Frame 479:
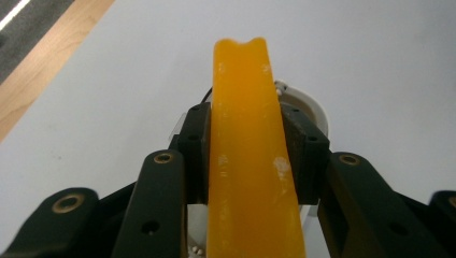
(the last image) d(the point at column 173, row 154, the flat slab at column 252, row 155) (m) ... 0.030
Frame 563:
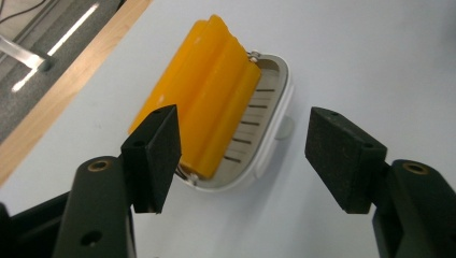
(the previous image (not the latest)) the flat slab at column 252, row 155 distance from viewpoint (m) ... 0.091
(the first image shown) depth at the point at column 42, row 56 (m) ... 0.263
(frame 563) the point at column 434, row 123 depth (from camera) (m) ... 0.217
